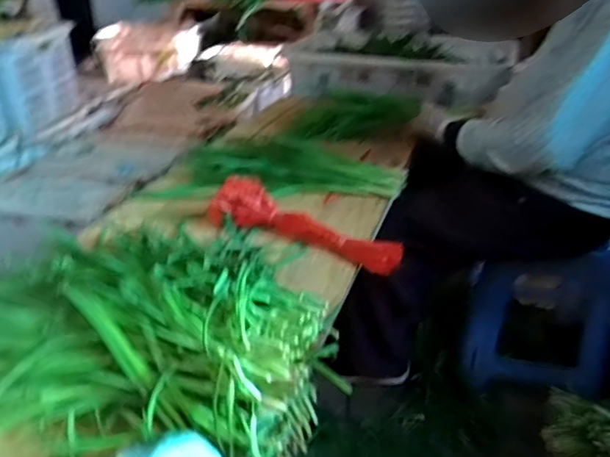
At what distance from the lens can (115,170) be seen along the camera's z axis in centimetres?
185.2

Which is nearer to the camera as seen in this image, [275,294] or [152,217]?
[275,294]

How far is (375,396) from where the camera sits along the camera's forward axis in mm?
1337

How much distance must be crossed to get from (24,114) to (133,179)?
82.6cm

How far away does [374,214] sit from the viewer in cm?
95.1

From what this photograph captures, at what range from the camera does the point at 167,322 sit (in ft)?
1.65

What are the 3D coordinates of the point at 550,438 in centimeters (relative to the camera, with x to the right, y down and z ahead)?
(51.2, 43.9, 109.7)

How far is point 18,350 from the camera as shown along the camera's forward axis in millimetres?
536

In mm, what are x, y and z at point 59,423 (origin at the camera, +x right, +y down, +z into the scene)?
(-233, 185, 499)

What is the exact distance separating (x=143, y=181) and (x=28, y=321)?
1.20 m

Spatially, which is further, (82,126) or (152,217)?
(82,126)

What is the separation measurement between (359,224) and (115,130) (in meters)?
1.81

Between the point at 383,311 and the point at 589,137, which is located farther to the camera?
the point at 383,311

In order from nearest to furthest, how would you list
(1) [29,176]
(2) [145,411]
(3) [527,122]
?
(2) [145,411] → (3) [527,122] → (1) [29,176]

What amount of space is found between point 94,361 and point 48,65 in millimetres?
2203

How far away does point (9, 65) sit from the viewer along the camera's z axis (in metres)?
2.08

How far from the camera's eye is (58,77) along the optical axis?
2.46m

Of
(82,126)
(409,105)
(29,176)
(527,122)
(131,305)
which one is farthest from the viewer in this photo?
(82,126)

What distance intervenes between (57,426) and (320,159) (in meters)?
0.66

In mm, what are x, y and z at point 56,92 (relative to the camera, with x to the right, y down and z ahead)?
(-1151, -631, 2437)

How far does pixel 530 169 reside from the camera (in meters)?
1.03

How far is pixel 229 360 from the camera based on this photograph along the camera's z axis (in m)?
0.46

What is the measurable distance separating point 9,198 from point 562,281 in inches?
63.55
